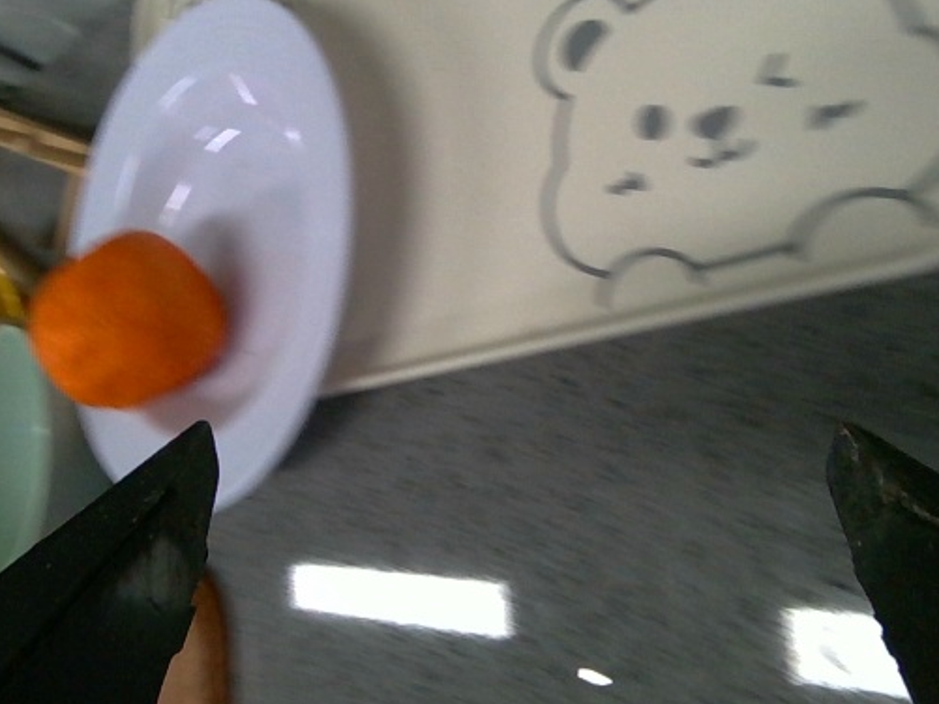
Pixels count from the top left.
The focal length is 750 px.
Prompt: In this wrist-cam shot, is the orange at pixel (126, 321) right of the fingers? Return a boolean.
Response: false

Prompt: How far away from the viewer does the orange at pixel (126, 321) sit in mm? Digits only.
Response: 289

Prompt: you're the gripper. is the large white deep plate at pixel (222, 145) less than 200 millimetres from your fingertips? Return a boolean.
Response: false

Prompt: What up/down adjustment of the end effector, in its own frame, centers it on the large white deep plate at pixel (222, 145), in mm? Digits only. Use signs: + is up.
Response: -57

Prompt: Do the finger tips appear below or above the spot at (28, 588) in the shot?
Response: above

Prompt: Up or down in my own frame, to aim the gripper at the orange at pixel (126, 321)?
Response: down

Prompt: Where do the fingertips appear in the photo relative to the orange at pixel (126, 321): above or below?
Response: below

